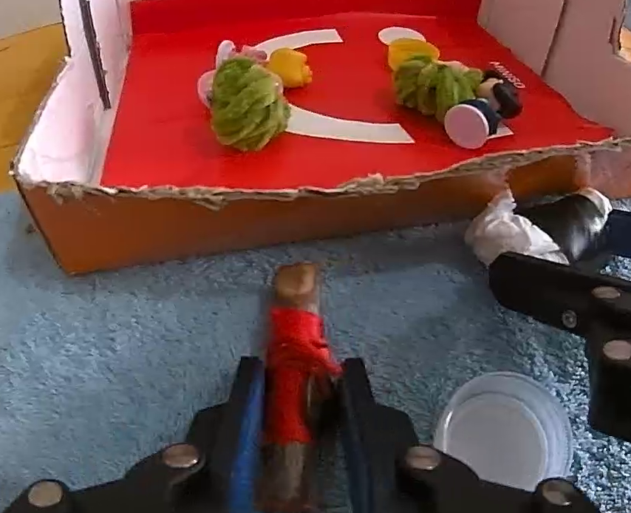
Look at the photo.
farther from lens, the spot at (1, 206) or the spot at (462, 81) - The spot at (462, 81)
estimated depth of the spot at (83, 150) - 0.17 m
the spot at (295, 90) vs the spot at (523, 194) farther - The spot at (295, 90)
